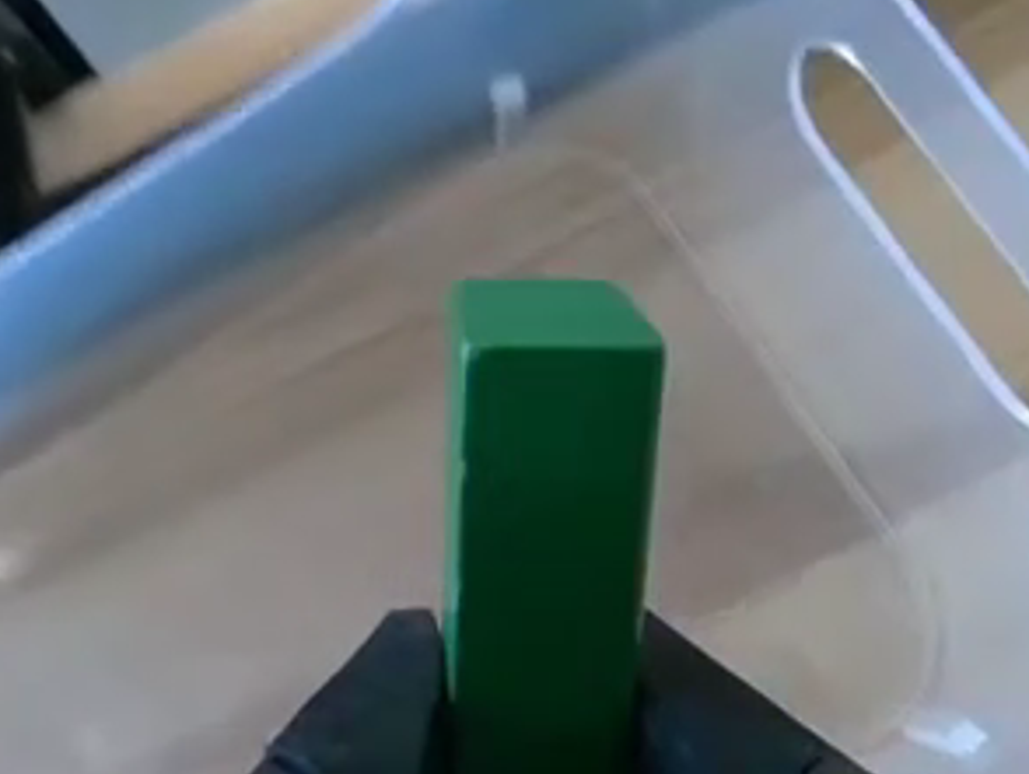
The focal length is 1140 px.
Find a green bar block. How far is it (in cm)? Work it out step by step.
Position in the image: (561, 355)
Edges: (454, 684), (632, 689)
Size in pixels = √((632 − 454)² + (689 − 684)²) = 178 px
Physical size ≈ 1.3 cm
Depth = focal length × physical size ÷ size in pixels = 1140 × 1.3 ÷ 178 = 8.3 cm
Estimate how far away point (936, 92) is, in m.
0.203
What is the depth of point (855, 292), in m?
0.200
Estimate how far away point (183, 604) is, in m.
0.204
